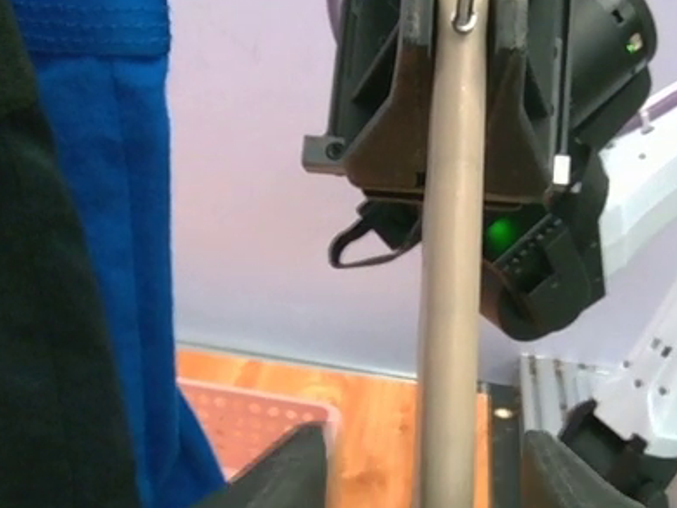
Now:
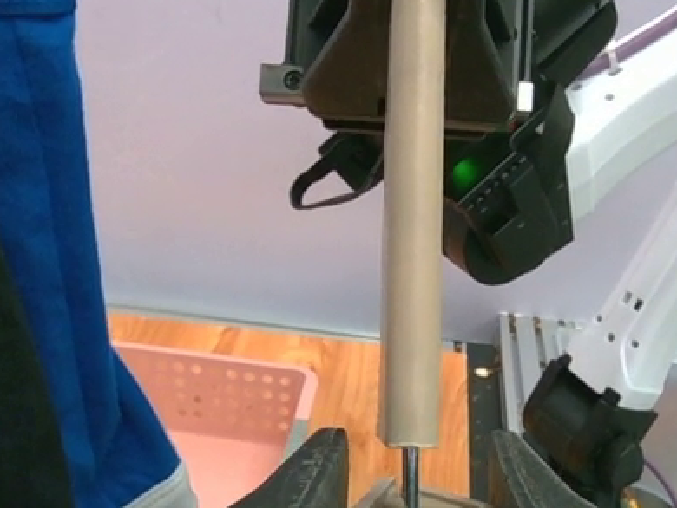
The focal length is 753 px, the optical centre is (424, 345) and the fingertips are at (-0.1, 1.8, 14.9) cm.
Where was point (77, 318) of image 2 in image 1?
[146, 351]
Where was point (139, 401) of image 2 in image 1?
[198, 436]
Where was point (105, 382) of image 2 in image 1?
[168, 417]
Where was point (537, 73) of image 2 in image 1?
[572, 141]
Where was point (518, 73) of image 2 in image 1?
[554, 147]
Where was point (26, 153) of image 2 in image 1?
[113, 189]
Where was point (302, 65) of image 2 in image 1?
[345, 137]
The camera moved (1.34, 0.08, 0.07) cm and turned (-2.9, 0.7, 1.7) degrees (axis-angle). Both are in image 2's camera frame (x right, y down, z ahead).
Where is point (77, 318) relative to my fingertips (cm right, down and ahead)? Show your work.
In image 1: (146, 351)
Lens distortion: small
Without the rotation = (146, 351) rotated by (2.9, -0.7, -1.7) degrees = (135, 321)
Disparity in x = 135 − 77 = 58 px
Pixels from centre = 135 − 424 = -289 px
Depth = (focal length × move right − pixels from centre × move ahead) ÷ disparity = (753 × 1.34 − (-289) × 0.07) ÷ 58 = (1009.02 − (-20.23)) ÷ 58 = 1029.25 ÷ 58 = 17.7 cm
Right of the camera = (x − centre x) × depth ÷ focal length = (77 − 424) × 17.7 ÷ 753 = -8.2 cm
Down from the camera = (y − centre y) × depth ÷ focal length = (318 − 345) × 17.7 ÷ 753 = -0.6 cm
Offset = (right, down, depth) − fingertips = (-8.2, -0.6, 17.7) − (-0.1, 1.8, 14.9) = (-8.1, -2.4, 2.8) cm
Is that point where the fingertips would close? no
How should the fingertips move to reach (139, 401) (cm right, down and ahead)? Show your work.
In image 1: (198, 436)
Lens distortion: small
Without the rotation = (198, 436) rotated by (2.9, -0.7, -1.7) degrees = (191, 405)
Disparity in x = 191 − 139 = 52 px
Pixels from centre = 191 − 424 = -233 px
Depth = (focal length × move right − pixels from centre × move ahead) ÷ disparity = (753 × 1.34 − (-233) × 0.07) ÷ 52 = (1009.02 − (-16.31)) ÷ 52 = 1025.33 ÷ 52 = 19.7 cm
Right of the camera = (x − centre x) × depth ÷ focal length = (139 − 424) × 19.7 ÷ 753 = -7.5 cm
Down from the camera = (y − centre y) × depth ÷ focal length = (401 − 345) × 19.7 ÷ 753 = 1.5 cm
Offset = (right, down, depth) − fingertips = (-7.5, 1.5, 19.7) − (-0.1, 1.8, 14.9) = (-7.4, -0.3, 4.8) cm
Is that point where the fingertips would close? no
